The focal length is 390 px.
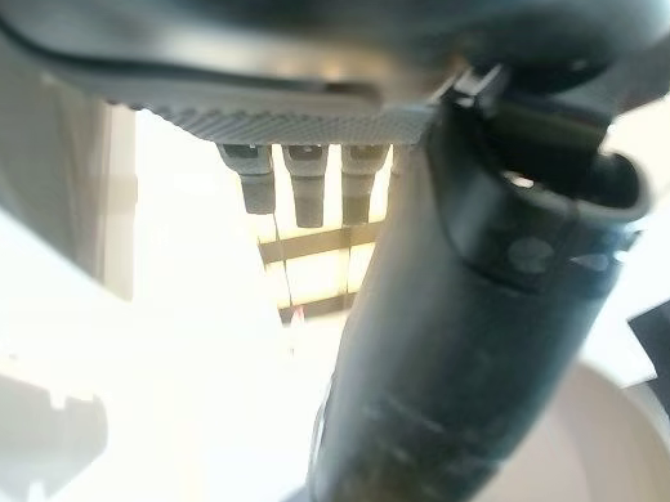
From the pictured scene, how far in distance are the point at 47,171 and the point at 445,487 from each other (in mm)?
96

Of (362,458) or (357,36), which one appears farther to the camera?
(362,458)

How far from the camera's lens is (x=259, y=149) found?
0.11 m

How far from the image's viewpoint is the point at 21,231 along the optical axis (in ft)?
0.28

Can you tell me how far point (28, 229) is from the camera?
84mm

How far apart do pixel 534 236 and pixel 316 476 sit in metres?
0.08

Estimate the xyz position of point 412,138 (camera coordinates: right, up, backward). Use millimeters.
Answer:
(15, 21, -74)

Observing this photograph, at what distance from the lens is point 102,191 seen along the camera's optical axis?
10.7cm

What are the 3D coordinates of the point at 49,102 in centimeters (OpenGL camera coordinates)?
(-5.1, 2.7, -7.4)

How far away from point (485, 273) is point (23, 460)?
0.505 feet

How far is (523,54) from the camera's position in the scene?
4.7 centimetres

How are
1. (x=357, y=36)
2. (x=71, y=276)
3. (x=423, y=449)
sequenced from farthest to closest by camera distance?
(x=71, y=276) > (x=423, y=449) > (x=357, y=36)

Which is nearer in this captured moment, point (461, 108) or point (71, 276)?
point (461, 108)

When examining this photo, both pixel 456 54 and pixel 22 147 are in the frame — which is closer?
pixel 456 54

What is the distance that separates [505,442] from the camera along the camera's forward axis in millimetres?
64

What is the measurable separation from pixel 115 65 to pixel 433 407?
2.72 inches

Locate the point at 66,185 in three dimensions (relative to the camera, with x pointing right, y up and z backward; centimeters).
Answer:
(-5.6, 1.4, -8.6)

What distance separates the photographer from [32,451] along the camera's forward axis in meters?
0.13

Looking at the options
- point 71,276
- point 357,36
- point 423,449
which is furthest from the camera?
point 71,276

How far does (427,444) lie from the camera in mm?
68

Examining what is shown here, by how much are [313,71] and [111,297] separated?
88mm

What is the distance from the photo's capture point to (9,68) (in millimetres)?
84

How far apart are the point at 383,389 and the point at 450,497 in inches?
1.01
